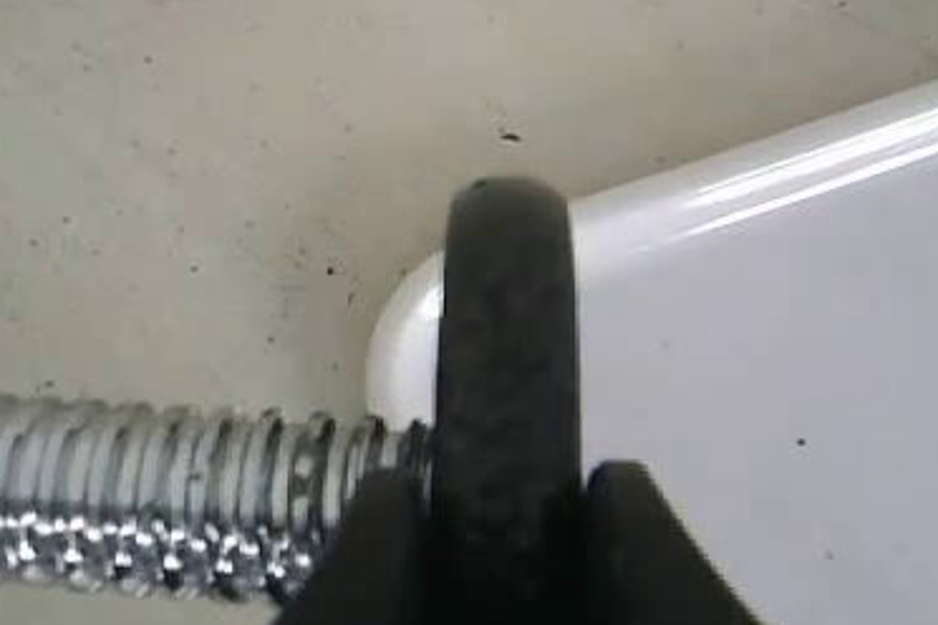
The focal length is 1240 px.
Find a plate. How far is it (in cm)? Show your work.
Location: (503, 404)
Endpoints: (426, 528), (579, 531)
Size in the image = √((579 − 426)² + (531 − 528)²) = 153 px
Physical size ≈ 1.3 cm
Depth = focal length × physical size ÷ size in the image = 1240 × 1.3 ÷ 153 = 10.5 cm
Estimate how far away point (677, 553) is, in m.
0.101
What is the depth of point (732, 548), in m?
0.285
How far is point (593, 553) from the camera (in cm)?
9.9
